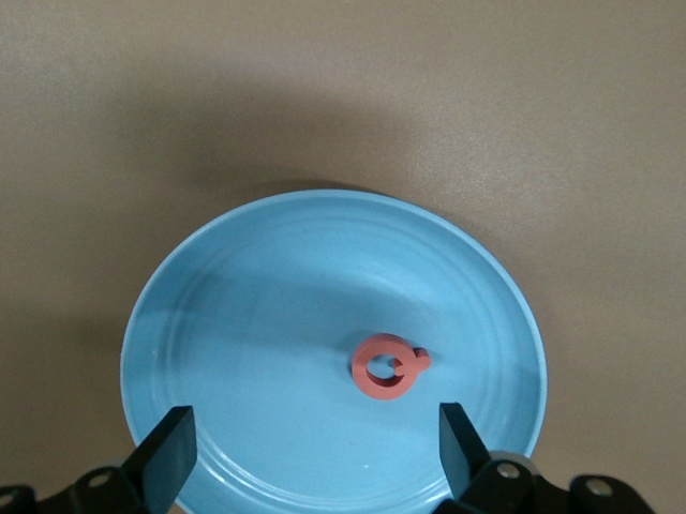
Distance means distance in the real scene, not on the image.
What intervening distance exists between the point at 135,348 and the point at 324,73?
0.151 meters

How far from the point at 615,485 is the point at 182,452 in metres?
0.124

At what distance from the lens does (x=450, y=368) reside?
0.206m

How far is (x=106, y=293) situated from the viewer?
0.207 meters

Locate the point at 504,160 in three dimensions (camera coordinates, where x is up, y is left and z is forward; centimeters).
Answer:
(4.5, -7.2, 18.7)

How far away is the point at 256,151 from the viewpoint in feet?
0.618

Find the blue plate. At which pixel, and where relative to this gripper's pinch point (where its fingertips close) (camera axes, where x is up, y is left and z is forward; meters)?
(269, 320), offset (0.029, 0.026, 0.040)

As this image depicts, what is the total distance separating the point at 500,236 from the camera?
19.6 centimetres

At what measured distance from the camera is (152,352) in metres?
0.198

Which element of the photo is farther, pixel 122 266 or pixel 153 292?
pixel 122 266

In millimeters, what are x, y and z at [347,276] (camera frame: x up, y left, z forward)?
(-9, -1, 197)

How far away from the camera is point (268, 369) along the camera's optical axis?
0.211 meters

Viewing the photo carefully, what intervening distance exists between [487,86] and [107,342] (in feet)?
0.731

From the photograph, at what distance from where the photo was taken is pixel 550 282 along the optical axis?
0.659 feet

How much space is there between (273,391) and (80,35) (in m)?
0.186

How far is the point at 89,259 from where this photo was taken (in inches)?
7.99

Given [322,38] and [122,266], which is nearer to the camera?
[322,38]
